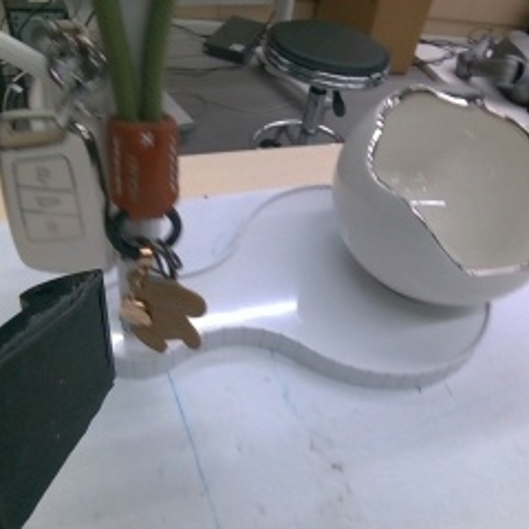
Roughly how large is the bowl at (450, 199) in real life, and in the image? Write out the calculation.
Physical size ≈ 12.4 cm
Edges: (364, 117), (528, 281)
Size in pixels = √((528 - 364)² + (281 - 117)²) = 232 px
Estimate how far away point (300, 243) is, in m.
0.315
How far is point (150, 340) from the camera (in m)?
0.226
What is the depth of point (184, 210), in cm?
33.4
